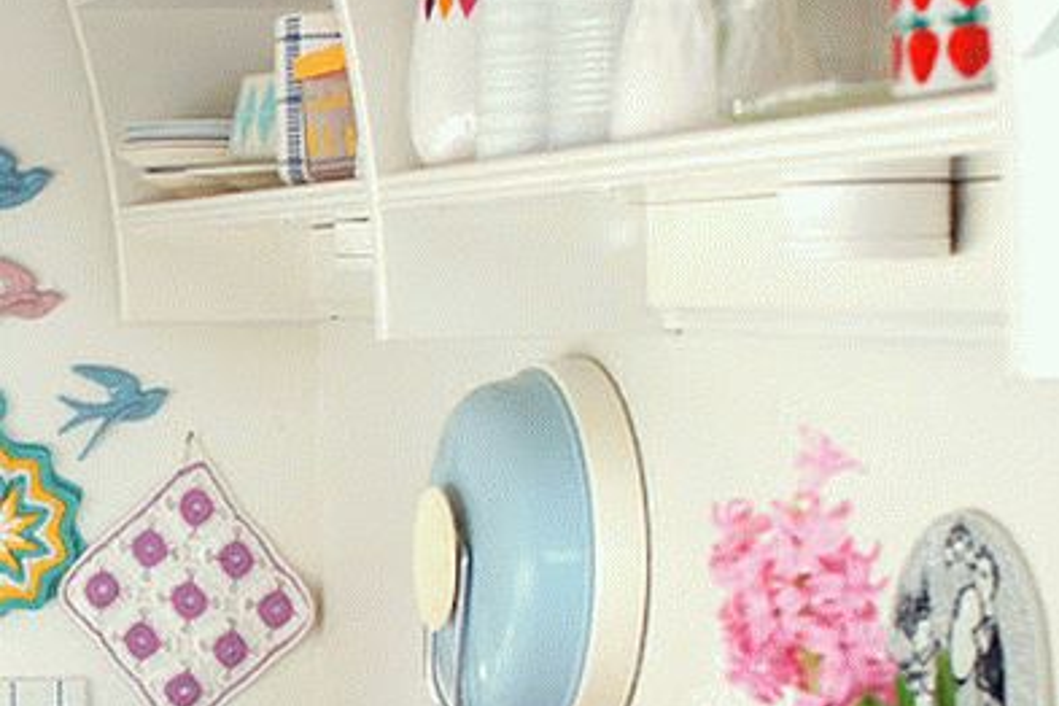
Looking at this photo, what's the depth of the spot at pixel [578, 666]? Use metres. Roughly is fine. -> 3.0 metres.
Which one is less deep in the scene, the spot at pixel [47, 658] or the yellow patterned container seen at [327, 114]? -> The yellow patterned container seen at [327, 114].
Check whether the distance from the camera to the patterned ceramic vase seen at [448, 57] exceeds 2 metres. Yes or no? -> Yes.
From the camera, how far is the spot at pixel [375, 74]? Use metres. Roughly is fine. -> 2.7 metres.
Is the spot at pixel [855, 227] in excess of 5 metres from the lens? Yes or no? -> No.
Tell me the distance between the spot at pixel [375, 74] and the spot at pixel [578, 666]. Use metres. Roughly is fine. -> 0.5 metres.
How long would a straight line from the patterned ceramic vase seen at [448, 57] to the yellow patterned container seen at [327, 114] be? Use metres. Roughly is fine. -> 0.3 metres.
